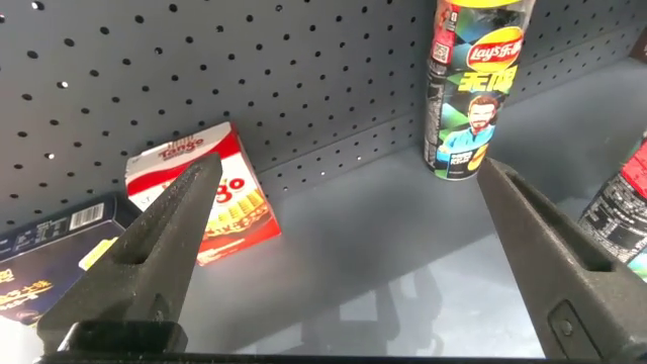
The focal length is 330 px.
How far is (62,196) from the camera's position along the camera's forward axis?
309 mm

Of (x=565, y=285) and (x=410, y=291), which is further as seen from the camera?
(x=410, y=291)

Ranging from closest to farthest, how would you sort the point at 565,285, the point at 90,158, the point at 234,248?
the point at 565,285, the point at 90,158, the point at 234,248

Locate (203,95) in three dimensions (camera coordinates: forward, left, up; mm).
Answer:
(289, 105, 78)

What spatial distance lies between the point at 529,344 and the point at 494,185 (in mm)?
245

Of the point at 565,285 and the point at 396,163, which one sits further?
the point at 396,163

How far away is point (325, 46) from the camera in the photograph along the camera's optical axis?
0.30 metres

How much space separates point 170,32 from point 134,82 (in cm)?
5.0

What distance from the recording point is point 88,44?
230 mm

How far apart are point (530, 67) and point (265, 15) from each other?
0.38m

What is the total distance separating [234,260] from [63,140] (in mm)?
195

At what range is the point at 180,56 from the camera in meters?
0.26

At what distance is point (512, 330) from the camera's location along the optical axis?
11.31 inches

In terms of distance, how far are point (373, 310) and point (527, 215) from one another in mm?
250

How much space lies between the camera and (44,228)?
0.31 meters

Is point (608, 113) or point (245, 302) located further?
point (608, 113)

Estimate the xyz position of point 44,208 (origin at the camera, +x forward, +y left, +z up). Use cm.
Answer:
(31.1, 26.5, -2.3)

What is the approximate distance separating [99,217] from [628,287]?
0.36 meters

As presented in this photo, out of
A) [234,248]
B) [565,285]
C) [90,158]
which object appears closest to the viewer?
[565,285]

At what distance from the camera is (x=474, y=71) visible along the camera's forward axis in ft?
0.95

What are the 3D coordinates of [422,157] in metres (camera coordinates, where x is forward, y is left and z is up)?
(0.429, -0.126, 0.036)

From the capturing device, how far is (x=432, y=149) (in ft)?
1.23

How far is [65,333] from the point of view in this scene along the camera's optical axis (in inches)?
2.38
